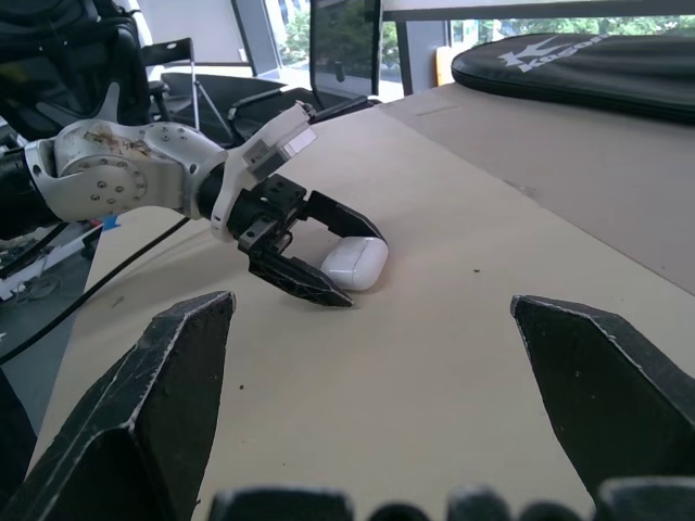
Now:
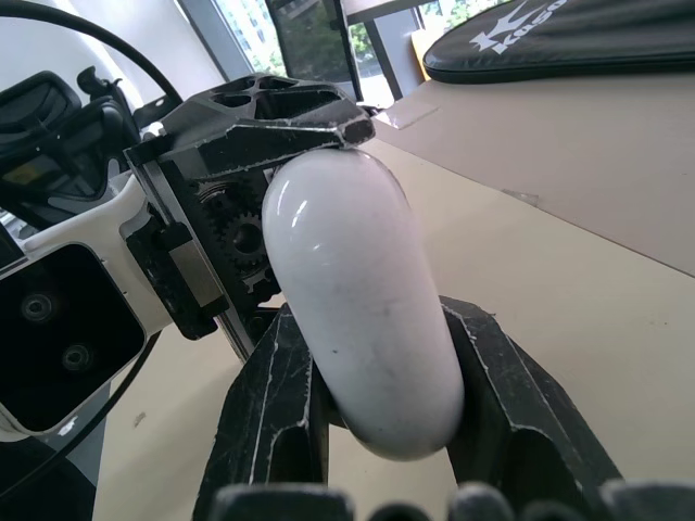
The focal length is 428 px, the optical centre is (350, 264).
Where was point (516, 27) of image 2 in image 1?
[542, 54]
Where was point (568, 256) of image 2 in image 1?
[552, 239]
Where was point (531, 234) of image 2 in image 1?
[523, 218]
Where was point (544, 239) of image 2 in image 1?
[534, 223]
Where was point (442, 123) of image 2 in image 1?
[458, 118]
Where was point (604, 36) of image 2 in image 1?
[619, 77]
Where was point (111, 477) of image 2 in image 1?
[82, 342]
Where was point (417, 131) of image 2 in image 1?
[434, 121]
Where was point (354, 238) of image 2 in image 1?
moved
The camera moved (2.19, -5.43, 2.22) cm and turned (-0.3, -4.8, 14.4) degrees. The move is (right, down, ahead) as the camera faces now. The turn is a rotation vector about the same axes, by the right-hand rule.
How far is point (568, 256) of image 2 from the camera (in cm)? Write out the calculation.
Same point in image 1: (552, 239)
Lens distortion: small
With the camera's turn undone = (552, 239) rotated by (0.3, 4.8, -14.4) degrees = (584, 179)
Shift in y = 179 - 256 = -77 px
Pixels from centre = 179 - 264 = -85 px
Depth = (focal length · move down - pixels from centre · move ahead) / shift = (428 · (-5.43) - (-85) · 2.22) / (-77) = (-2324.04 - (-188.7)) / (-77) = -2135.34 / (-77) = 27.7 cm
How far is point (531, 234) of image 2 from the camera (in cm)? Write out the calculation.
Same point in image 1: (523, 218)
Lens distortion: small
With the camera's turn undone = (523, 218) rotated by (0.3, 4.8, -14.4) degrees = (548, 166)
Shift in y = 166 - 234 = -68 px
Pixels from centre = 166 - 264 = -98 px
Depth = (focal length · move down - pixels from centre · move ahead) / shift = (428 · (-5.43) - (-98) · 2.22) / (-68) = (-2324.04 - (-217.56)) / (-68) = -2106.48 / (-68) = 31.0 cm
